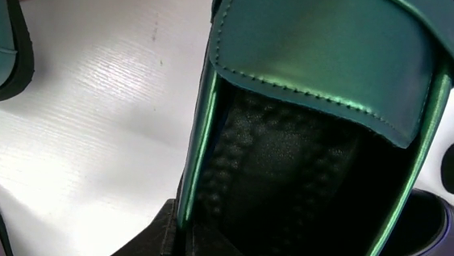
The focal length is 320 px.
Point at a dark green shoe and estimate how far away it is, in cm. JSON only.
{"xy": [327, 78], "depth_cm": 8.0}
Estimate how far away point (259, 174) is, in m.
0.157
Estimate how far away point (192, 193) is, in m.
0.106
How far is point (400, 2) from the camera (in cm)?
8.2
